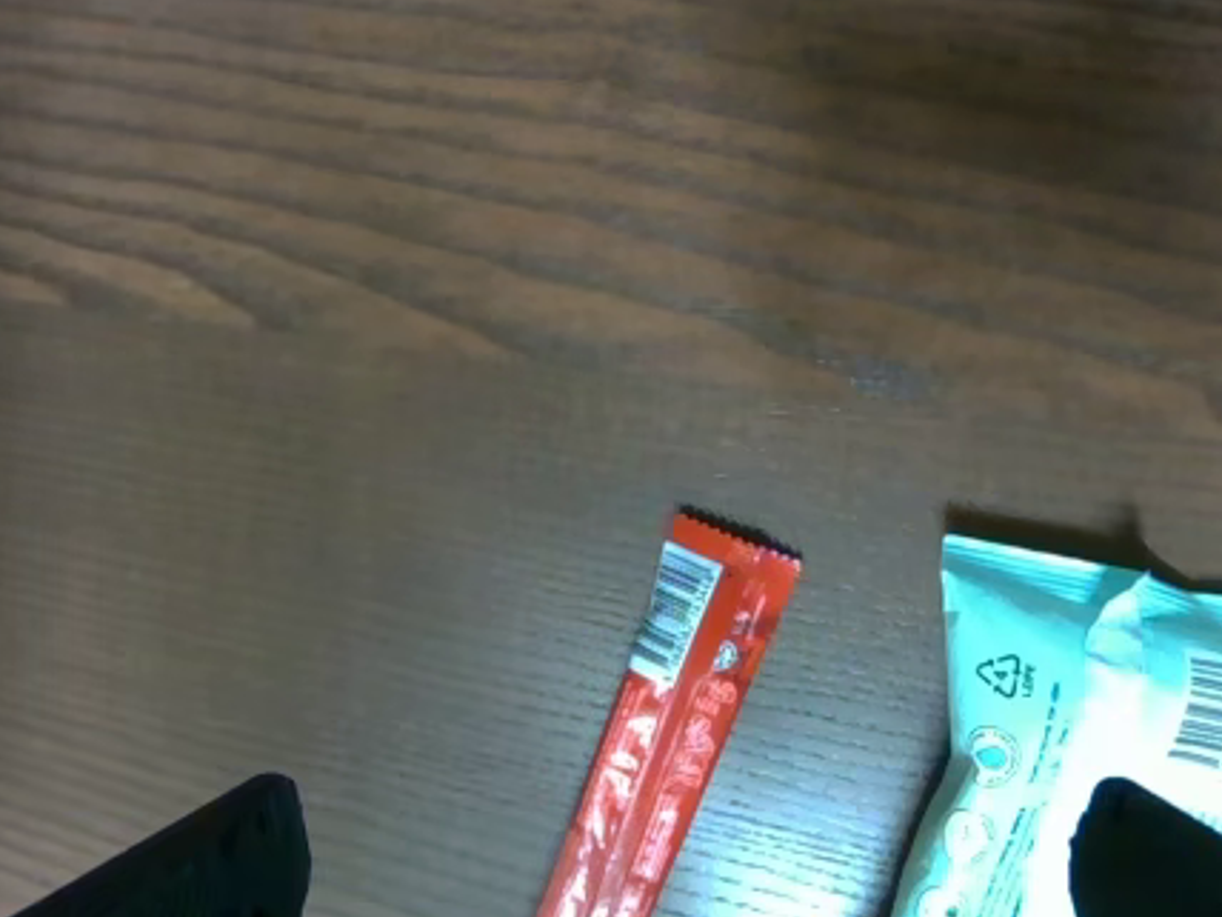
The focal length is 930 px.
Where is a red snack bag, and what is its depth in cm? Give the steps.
Position in the image: (726, 572)
Edges: (592, 763), (699, 802)
Size in the image = sqrt((699 - 592)**2 + (802 - 763)**2) = 114 px
Physical size ~ 2.9 cm
Depth = focal length * physical size / size in the image = 930 * 2.9 / 114 = 23.7 cm
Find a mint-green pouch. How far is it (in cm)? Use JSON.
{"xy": [1134, 678], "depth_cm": 19.5}
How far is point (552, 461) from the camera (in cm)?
23.8
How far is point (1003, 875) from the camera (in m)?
0.20
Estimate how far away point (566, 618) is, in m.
0.24
